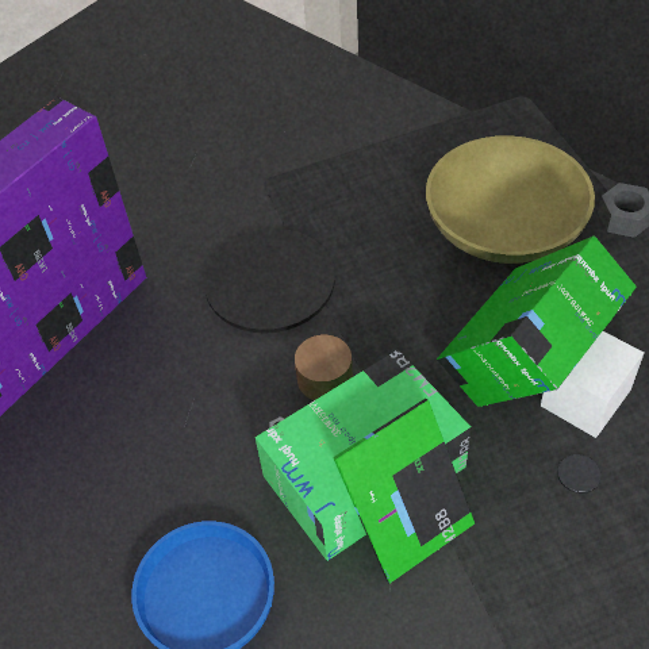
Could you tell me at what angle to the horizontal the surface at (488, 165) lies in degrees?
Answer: around 49 degrees
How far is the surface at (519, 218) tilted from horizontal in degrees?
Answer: around 0 degrees
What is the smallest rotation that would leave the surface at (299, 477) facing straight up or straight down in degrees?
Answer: around 0 degrees
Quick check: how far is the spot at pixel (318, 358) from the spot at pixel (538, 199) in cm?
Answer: around 21.2 cm
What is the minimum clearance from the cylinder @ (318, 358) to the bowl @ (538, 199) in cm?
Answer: around 10.4 cm
